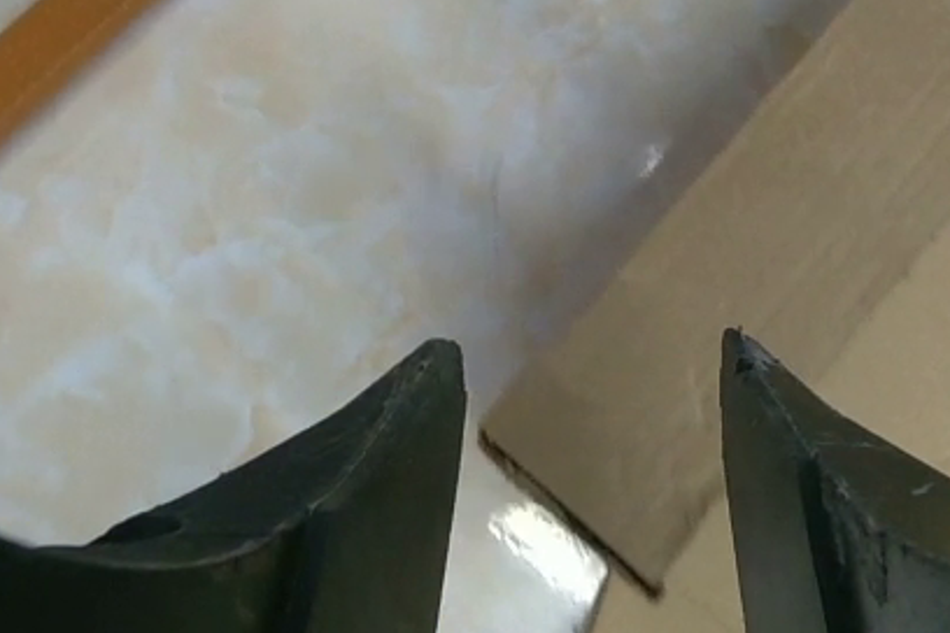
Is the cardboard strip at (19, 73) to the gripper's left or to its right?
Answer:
left
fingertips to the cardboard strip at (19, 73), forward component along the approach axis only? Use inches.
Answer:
4.4 in
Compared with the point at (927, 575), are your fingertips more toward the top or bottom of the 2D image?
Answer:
top
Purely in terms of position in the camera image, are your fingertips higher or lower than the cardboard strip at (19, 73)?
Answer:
lower
